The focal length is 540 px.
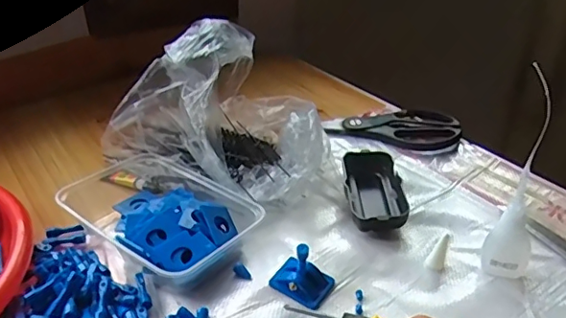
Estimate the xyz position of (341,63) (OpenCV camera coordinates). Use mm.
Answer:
(170, -276, 1552)

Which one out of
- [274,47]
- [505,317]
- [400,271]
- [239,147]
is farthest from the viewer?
[274,47]

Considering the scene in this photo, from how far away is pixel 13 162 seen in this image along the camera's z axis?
2.048 feet

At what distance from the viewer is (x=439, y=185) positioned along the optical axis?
55.3 cm

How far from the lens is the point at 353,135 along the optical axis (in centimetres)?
63.5

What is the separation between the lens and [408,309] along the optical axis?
1.359ft

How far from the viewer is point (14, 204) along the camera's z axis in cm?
49.5

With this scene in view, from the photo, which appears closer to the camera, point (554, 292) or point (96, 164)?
point (554, 292)

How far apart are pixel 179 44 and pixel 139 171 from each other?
0.14 metres

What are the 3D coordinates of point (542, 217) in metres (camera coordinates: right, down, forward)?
(0.241, 0.055, 0.498)

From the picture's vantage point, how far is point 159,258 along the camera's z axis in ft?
1.44

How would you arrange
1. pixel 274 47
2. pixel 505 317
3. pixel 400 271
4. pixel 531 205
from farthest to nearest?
pixel 274 47 > pixel 531 205 > pixel 400 271 > pixel 505 317

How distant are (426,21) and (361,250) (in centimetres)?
110.0

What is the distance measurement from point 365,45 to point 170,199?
111.5 centimetres

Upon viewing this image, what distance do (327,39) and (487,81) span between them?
45.6cm

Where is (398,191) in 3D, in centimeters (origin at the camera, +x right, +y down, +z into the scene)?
(11.0, 3.1, 51.3)

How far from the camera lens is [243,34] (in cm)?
59.1

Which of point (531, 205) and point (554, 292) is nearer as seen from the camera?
point (554, 292)

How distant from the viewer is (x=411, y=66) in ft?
4.92

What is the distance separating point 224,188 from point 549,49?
1.31 meters

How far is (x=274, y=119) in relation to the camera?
60.5cm

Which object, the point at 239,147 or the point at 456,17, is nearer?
the point at 239,147

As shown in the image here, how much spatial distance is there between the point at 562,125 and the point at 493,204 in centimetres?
139.4
